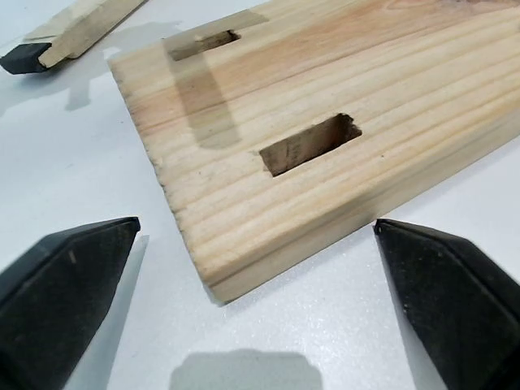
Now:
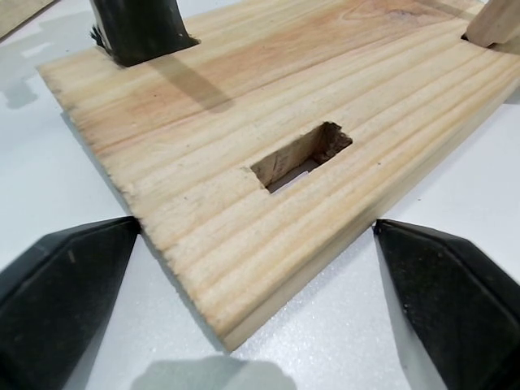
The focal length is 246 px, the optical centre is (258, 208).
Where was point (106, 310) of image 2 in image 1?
on the gripper
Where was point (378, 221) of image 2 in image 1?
on the gripper
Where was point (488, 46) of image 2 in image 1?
out of view
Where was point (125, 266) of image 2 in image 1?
on the gripper
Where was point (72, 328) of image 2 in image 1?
on the gripper
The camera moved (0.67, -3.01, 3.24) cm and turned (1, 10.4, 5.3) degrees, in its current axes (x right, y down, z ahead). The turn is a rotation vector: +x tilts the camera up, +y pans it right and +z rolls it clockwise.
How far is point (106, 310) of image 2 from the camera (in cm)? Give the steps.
Same point in image 1: it moves with the camera, so can't triangulate
Estimated depth ≈ 8.1 cm
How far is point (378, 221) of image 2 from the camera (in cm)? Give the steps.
Same point in image 1: it moves with the camera, so can't triangulate
Estimated depth ≈ 9.5 cm
